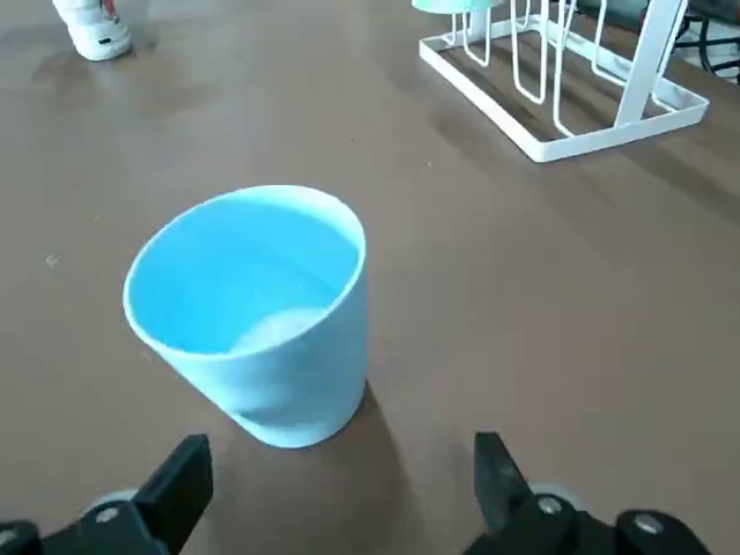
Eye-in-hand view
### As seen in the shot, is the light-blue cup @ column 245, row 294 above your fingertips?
Yes.

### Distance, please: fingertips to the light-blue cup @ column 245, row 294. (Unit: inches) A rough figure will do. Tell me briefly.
Measured at the fingertips, my distance to the light-blue cup @ column 245, row 294 is 3 inches.

